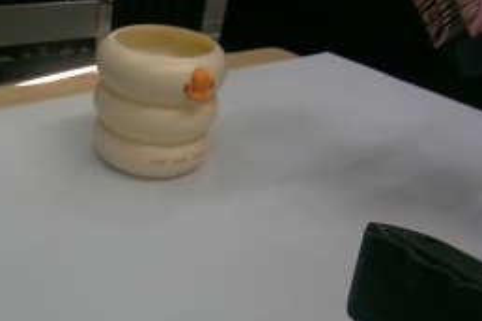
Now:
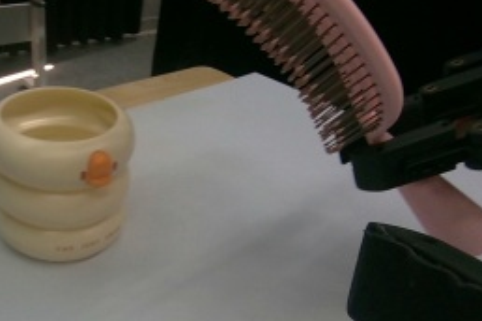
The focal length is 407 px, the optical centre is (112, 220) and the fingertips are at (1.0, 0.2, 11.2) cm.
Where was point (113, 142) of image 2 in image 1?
[211, 63]
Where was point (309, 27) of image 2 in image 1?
out of view
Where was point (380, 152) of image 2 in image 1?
[481, 38]
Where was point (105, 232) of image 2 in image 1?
[193, 153]
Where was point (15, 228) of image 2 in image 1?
[115, 143]
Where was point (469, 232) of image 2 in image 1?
out of view
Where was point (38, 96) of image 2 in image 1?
[143, 31]
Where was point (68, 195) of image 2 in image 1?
[168, 109]
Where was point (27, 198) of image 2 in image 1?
[131, 111]
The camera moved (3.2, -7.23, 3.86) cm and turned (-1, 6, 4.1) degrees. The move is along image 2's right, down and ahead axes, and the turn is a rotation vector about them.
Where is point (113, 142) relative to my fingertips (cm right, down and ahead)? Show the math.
Same point in image 1: (211, 63)
Lens distortion: small
Without the rotation = (211, 63) rotated by (1, -6, -4.1) degrees = (156, 53)
Disparity in y = 53 - 142 = -89 px
Pixels from centre = 53 - 220 = -167 px
Depth = (focal length * move down - pixels from centre * move ahead) / disparity = (407 * (-7.23) - (-167) * 3.86) / (-89) = (-2942.61 - (-644.62)) / (-89) = -2297.99 / (-89) = 25.8 cm
Right of the camera = (x - centre x) * depth / focal length = (113 - 112) * 25.8 / 407 = 0.1 cm
Down from the camera = (y - centre y) * depth / focal length = (142 - 220) * 25.8 / 407 = -4.9 cm
From the fingertips = (right, down, depth) - fingertips = (0.1, -4.9, 25.8) - (1.0, 0.2, 11.2) = (-0.9, -5.1, 14.6) cm
Between the fingers? no
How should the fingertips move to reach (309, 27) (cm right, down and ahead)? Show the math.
Same point in image 1: out of view, so can't triangulate
Depth ~ 14.6 cm
Right of the camera = (x - centre x) * depth / focal length = (309 - 112) * 14.6 / 407 = 7.1 cm
Down from the camera = (y - centre y) * depth / focal length = (27 - 220) * 14.6 / 407 = -6.9 cm
From the fingertips = (right, down, depth) - fingertips = (7.1, -6.9, 14.6) - (1.0, 0.2, 11.2) = (6.1, -7.1, 3.4) cm
Between the fingers? no
